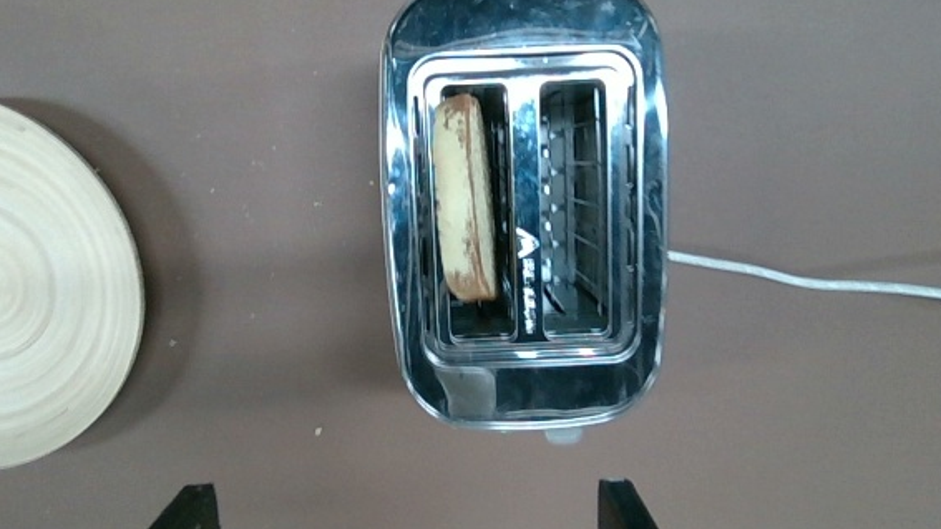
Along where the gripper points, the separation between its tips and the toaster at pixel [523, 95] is 0.191 metres.
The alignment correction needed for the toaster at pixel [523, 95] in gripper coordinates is 0.050 metres to the right and 0.125 metres up.
